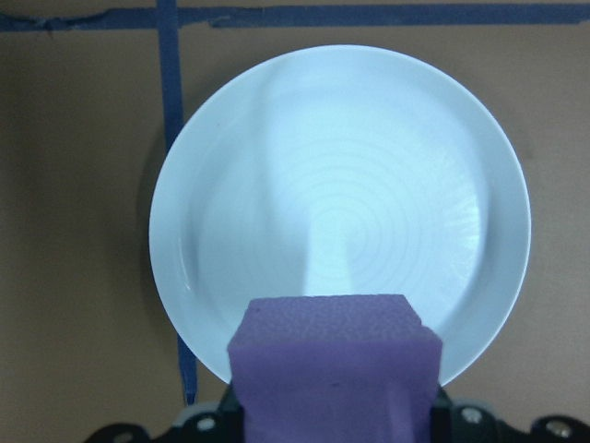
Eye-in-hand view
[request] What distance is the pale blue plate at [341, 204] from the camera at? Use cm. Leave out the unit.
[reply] 23
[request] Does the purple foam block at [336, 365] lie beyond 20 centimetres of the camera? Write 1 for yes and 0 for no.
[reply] 0
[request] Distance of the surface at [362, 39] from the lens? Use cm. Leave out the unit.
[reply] 22
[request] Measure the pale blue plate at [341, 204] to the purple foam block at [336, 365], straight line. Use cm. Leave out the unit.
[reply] 12
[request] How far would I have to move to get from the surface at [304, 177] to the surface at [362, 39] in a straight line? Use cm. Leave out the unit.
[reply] 8
